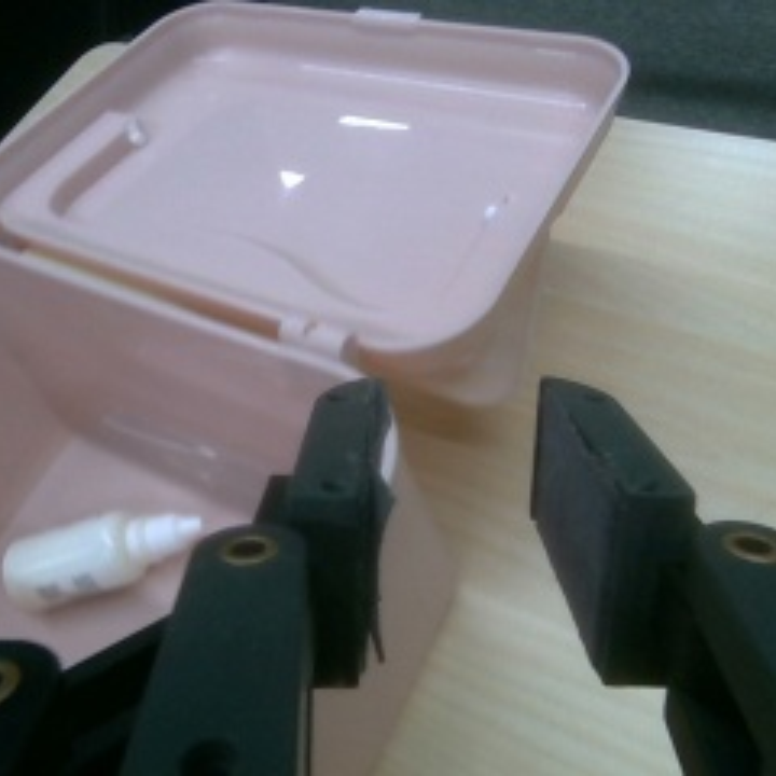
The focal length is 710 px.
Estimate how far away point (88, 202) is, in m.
0.278
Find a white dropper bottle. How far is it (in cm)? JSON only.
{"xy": [82, 557], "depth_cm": 28.1}
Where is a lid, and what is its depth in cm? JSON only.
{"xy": [305, 166], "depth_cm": 27.9}
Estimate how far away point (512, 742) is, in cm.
24.4
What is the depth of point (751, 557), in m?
0.067
